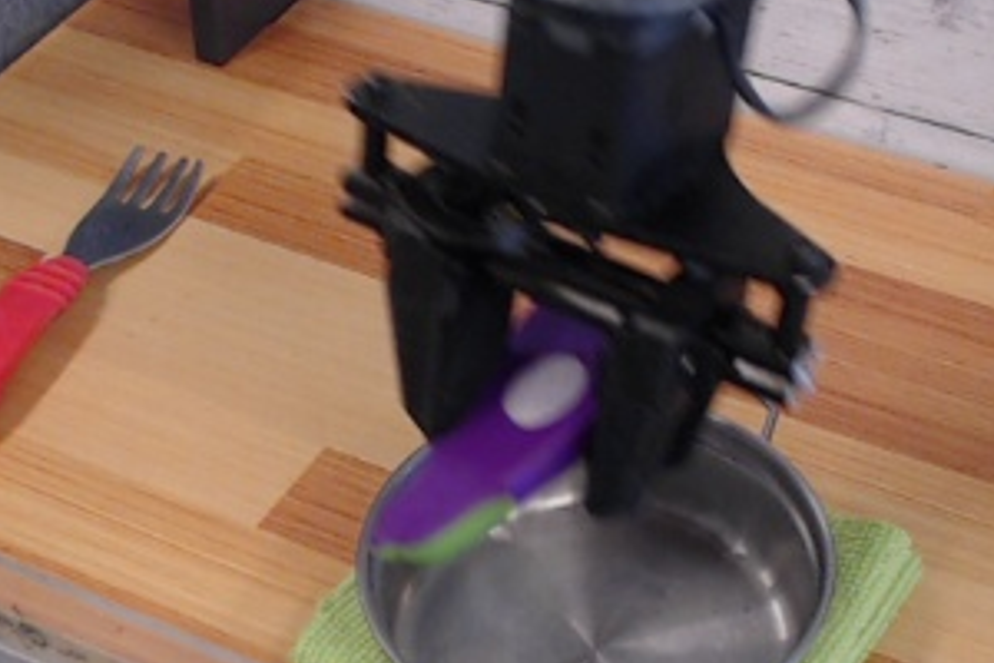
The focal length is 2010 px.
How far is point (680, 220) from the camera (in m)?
0.36
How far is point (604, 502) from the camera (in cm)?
39.5
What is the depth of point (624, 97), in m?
0.35
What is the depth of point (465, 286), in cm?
39.6
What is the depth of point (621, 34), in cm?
33.9
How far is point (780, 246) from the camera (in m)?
0.36
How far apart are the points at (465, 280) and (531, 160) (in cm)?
3.8
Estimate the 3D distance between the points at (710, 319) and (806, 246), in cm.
2.2
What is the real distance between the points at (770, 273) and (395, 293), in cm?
8.0
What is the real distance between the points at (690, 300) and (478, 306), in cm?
5.5
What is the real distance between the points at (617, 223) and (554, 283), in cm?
2.7
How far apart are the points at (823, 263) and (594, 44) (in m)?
0.06
